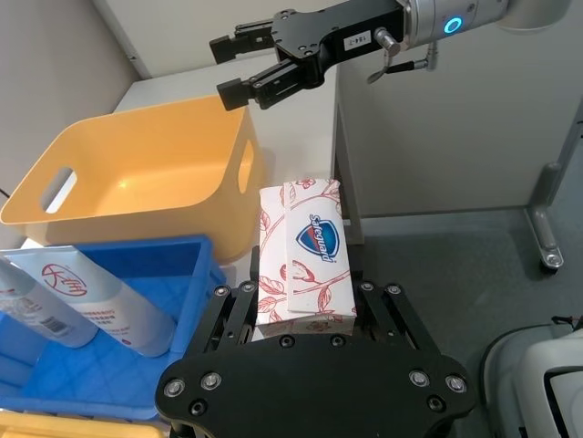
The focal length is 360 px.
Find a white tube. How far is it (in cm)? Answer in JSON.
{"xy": [82, 283], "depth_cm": 29.3}
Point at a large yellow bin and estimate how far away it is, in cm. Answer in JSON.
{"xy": [170, 169], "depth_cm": 52.6}
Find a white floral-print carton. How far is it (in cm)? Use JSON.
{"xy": [306, 297], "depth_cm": 13.8}
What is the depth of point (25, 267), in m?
0.29
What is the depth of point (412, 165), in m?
1.04
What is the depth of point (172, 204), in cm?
50.3
